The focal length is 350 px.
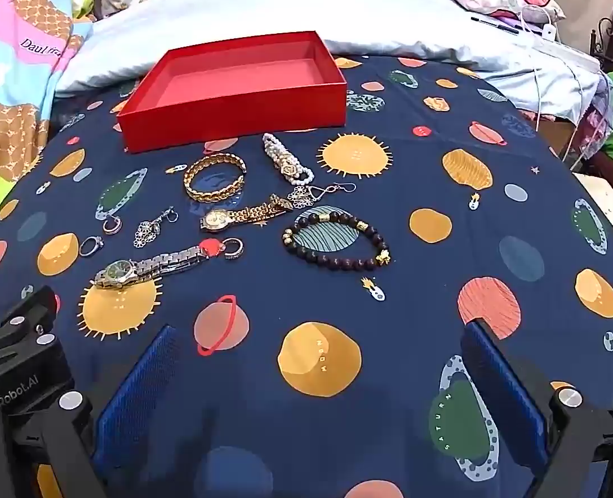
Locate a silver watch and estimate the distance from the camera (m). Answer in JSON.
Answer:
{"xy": [150, 267], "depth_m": 0.233}

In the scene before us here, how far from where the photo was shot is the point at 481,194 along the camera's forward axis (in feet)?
0.911

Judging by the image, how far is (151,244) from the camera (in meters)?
0.255

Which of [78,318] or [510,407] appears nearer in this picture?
[510,407]

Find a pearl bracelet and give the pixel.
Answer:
(287, 158)

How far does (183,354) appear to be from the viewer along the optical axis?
7.69 inches

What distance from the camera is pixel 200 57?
0.475 m

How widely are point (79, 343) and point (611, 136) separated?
1270 millimetres

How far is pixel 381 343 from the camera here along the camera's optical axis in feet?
0.642

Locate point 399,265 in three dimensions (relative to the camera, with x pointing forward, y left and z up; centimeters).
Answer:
(23.3, -6.3, -1.1)

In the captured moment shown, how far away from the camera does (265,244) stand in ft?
0.826

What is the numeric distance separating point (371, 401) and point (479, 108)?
393mm

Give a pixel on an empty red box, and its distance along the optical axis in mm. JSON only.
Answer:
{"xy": [235, 115], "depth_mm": 325}

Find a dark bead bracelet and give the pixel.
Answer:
(336,239)

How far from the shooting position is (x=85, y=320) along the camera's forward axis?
0.208 m

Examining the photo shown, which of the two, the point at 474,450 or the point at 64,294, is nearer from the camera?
the point at 474,450

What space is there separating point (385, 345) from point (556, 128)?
25.59 inches

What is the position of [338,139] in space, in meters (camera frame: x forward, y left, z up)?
(0.334, -0.032, 0.108)

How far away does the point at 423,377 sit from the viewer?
0.180 meters

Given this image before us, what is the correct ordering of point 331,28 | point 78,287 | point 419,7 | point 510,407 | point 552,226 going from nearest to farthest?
1. point 510,407
2. point 78,287
3. point 552,226
4. point 331,28
5. point 419,7

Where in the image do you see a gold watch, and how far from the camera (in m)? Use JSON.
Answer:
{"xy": [240, 214], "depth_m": 0.269}

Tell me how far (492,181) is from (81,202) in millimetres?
398

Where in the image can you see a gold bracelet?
[213, 177]
